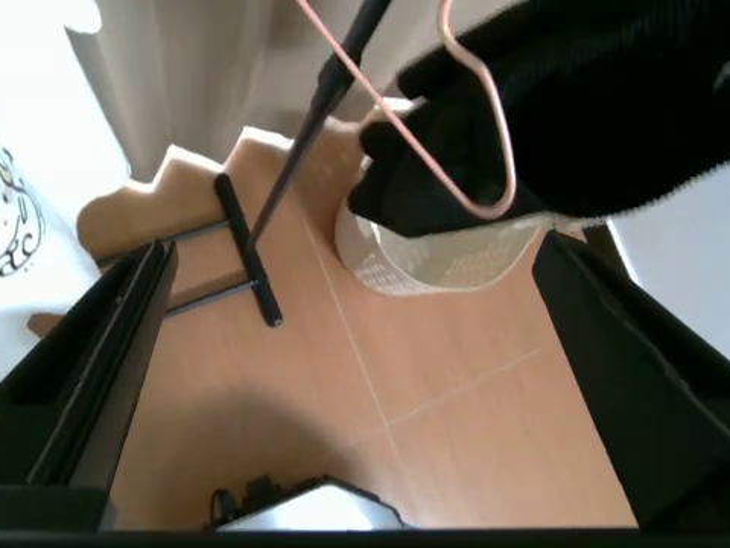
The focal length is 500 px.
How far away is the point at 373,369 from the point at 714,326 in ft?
2.842

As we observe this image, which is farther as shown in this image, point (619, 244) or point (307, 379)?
point (619, 244)

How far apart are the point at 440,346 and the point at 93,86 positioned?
996mm

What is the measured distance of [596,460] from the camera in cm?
141.9

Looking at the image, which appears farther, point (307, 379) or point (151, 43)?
point (307, 379)

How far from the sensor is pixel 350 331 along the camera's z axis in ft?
4.136

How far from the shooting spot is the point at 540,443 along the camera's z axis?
137.1cm

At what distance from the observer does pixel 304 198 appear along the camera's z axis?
129.2cm

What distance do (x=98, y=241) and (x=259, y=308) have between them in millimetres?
403

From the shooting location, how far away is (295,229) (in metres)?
1.268

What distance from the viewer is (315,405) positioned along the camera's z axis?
3.926 feet

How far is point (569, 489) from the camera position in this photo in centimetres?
137.3

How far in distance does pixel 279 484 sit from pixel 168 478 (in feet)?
0.815

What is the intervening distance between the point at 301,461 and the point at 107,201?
76.4cm

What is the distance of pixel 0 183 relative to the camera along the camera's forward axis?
16.83 inches

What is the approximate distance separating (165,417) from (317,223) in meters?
0.596

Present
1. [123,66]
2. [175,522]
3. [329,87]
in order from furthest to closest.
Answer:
[175,522], [123,66], [329,87]

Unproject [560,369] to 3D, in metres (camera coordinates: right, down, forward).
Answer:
(0.539, 0.263, 1.439)

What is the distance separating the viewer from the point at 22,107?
49.2 cm

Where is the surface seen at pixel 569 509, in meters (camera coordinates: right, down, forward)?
(0.536, 0.619, 1.363)

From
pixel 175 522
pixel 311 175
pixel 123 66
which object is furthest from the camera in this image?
pixel 311 175

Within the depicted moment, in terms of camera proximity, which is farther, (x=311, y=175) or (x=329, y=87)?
(x=311, y=175)

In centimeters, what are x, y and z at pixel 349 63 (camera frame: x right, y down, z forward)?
(-1.4, -18.2, 43.0)
